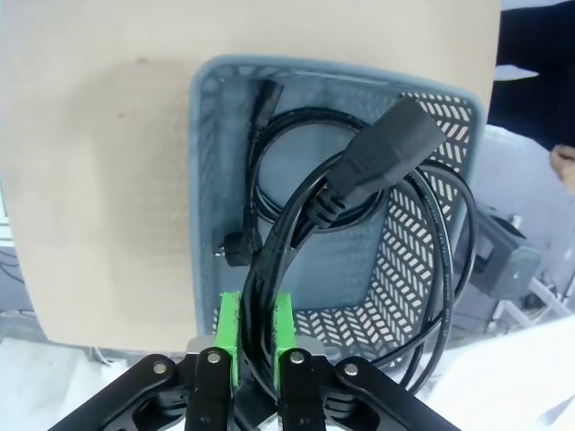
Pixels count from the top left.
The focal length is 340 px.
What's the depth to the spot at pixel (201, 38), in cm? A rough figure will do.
29cm.
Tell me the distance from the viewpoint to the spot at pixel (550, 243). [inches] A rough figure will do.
66in.
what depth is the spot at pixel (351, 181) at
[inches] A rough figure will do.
4in or so.
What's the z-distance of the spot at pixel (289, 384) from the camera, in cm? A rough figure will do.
Depth: 9cm.
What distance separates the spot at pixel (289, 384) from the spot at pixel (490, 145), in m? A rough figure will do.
I'd say 1.60m.
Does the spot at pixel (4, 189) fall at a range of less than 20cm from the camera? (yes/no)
No.
